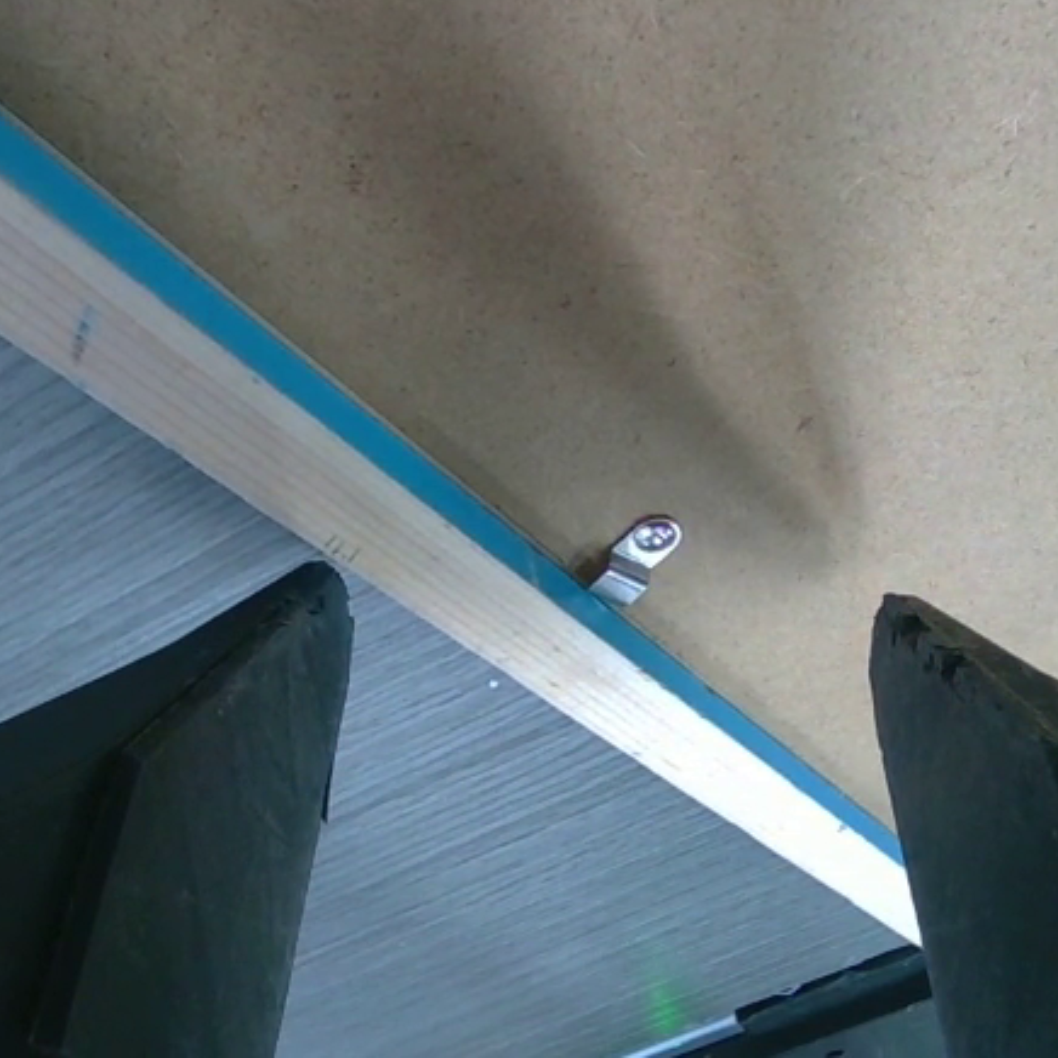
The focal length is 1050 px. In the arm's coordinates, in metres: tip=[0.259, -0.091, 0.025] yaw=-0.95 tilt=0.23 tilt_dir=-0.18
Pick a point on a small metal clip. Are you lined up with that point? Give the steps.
Small metal clip: pixel (653, 537)
Where the gripper would land: (598, 536)
Gap right in the image ≈ 0.009 m
Gap up in the image ≈ -0.001 m
Image right, in the arm's axes = (cos(yaw), sin(yaw)) = (cos(-0.95), sin(-0.95)) = (0.582, -0.813)
Image up, in the arm's axes = (-sin(yaw), cos(yaw)) = (0.813, 0.582)
Move = gap right * image right + gap up * image up = 0.009 * (0.582, -0.813) + (-0.001) * (0.813, 0.582) = (0.004, -0.008) m
Target = tip + move = (0.259, -0.091) + (0.004, -0.008) = (0.263, -0.099) m
Distance to move = sqrt(0.004^2 + (-0.008)^2) = 0.009 m
Lined up (within 0.02 m)? 0.009 < 0.02, so yes
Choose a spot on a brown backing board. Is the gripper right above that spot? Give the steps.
Brown backing board: pixel (1025, 246)
Where the gripper would land: (598, 536)
Gap right in the image ≈ 0.056 m
Gap up in the image ≈ 0.046 m
Image right, in the arm's axes = (cos(yaw), sin(yaw)) = (cos(-0.95), sin(-0.95)) = (0.582, -0.813)
Image up, in the arm's axes = (-sin(yaw), cos(yaw)) = (0.813, 0.582)
Move = gap right * image right + gap up * image up = 0.056 * (0.582, -0.813) + 0.046 * (0.813, 0.582) = (0.070, -0.019) m
Target = tip + move = (0.259, -0.091) + (0.070, -0.019) = (0.329, -0.110) m
Distance to move = sqrt(0.070^2 + (-0.019)^2) = 0.073 m
Lined up (within 0.02 m)? 0.073 >= 0.02, so no
